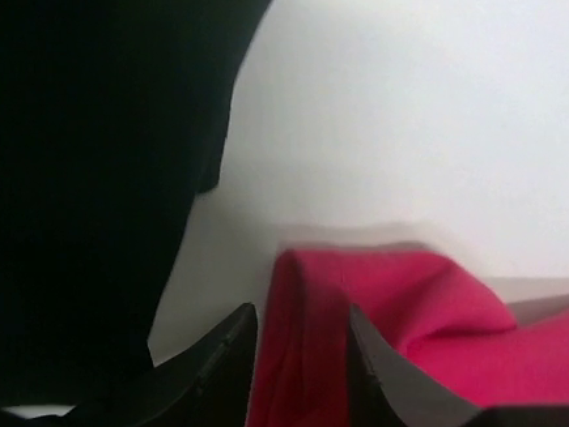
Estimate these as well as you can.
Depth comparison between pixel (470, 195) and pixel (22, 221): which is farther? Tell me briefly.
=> Farther: pixel (470, 195)
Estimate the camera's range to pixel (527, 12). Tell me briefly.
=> Roughly 17.7 centimeters from the viewpoint.
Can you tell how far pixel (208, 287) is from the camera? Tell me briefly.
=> Somewhere near 14.4 centimeters.
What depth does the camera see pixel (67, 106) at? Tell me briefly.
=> 11.6 centimeters.
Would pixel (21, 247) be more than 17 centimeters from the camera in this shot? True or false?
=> False
